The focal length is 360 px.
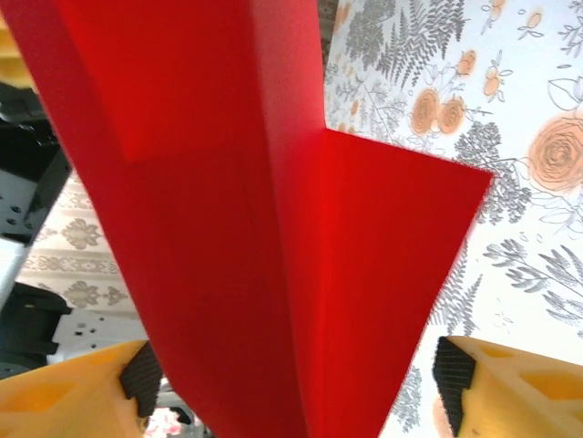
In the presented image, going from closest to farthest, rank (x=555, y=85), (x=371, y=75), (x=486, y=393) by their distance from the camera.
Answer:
(x=486, y=393) < (x=555, y=85) < (x=371, y=75)

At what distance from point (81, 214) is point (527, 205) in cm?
73.6

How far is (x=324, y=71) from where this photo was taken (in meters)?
0.644

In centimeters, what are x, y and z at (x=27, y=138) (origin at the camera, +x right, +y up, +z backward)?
(-17.4, 5.2, -23.0)

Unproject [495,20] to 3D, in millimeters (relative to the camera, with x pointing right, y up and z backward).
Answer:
(140, 138, -246)

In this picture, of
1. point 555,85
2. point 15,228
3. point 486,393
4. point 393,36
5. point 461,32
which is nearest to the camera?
point 486,393

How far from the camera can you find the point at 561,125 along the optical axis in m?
0.192

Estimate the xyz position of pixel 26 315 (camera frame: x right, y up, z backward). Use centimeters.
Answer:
(-29.9, -10.8, -39.3)

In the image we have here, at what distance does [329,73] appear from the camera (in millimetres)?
612

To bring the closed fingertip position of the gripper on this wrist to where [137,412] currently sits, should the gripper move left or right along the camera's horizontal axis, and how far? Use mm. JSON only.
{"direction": "left", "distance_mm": 37}

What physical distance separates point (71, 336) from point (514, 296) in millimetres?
444

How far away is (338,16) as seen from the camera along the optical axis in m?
0.596

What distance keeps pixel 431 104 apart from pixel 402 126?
0.158 feet

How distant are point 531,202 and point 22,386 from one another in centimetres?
23.9

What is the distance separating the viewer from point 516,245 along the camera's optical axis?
212mm

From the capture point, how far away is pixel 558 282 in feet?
0.606

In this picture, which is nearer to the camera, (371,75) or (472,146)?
(472,146)

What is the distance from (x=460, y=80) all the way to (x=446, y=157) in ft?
0.197

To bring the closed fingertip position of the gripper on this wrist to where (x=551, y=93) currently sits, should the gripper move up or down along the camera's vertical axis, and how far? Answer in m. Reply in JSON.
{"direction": "up", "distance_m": 0.106}

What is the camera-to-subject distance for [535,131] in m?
0.207

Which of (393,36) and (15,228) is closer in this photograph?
(15,228)

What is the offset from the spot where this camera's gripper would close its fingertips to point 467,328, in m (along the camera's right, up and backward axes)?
(0.119, -0.041, -0.152)

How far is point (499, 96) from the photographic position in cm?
23.6

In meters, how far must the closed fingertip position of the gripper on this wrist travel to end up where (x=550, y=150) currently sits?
0.190

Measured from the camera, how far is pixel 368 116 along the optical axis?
17.22 inches

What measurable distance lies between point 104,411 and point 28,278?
0.841 metres

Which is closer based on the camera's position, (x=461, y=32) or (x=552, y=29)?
(x=552, y=29)
